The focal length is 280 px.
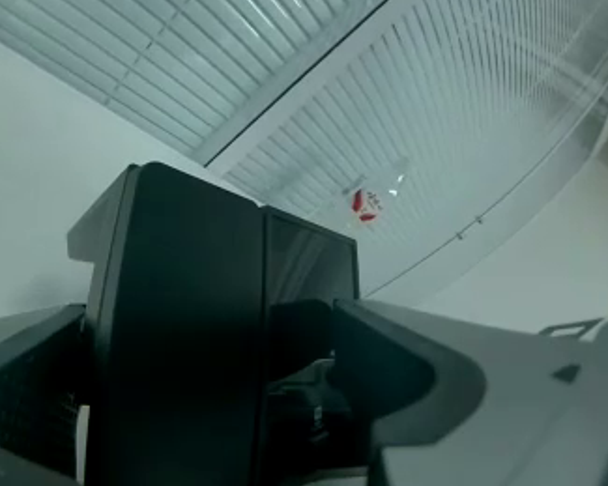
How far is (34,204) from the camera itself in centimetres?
12.3

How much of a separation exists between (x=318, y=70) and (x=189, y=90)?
0.166 metres

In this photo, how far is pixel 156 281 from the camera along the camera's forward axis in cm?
8.1

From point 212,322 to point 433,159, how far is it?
68.4cm

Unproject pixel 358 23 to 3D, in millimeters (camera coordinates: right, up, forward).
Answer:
(85, 261, 292)

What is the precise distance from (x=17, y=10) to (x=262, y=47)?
0.281 metres

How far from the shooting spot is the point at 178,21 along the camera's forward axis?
21.3 cm

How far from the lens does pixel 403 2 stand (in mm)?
282

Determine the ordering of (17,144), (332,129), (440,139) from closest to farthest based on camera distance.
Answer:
(17,144) < (332,129) < (440,139)

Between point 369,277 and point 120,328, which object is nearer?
point 120,328

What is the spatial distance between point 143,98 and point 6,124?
0.180 meters

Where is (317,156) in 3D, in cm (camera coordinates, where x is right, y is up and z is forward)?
(2.6, 14.5, 47.5)

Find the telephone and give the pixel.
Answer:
(184, 414)

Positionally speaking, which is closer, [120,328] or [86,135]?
[120,328]

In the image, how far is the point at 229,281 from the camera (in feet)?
0.330

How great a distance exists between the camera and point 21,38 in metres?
0.133

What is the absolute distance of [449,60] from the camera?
0.433m

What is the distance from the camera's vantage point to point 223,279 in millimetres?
99
